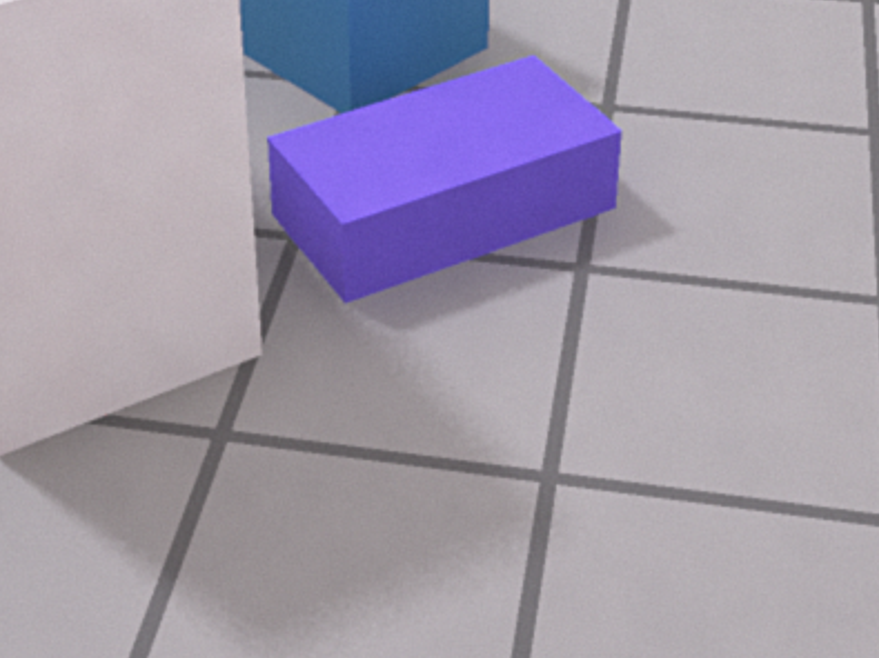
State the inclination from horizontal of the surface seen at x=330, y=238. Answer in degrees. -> 90
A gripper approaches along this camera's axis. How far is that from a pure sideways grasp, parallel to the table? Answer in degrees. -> 41
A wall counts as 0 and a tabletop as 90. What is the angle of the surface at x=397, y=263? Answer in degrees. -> 0
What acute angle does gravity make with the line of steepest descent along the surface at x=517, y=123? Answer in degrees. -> 90
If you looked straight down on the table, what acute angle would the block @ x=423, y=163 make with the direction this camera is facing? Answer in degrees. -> 60
